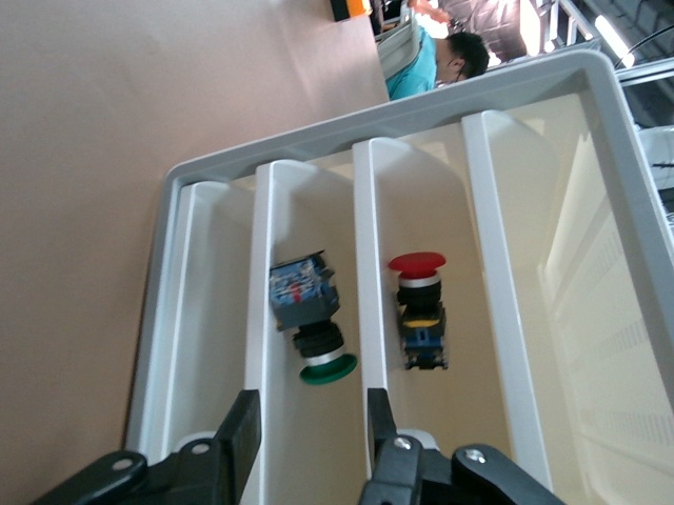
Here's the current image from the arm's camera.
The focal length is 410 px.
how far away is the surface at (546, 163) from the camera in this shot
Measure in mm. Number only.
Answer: 272
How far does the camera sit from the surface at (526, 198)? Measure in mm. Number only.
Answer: 308
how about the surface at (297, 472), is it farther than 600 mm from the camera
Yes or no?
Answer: No.
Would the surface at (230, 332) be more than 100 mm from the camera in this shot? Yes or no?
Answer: Yes.
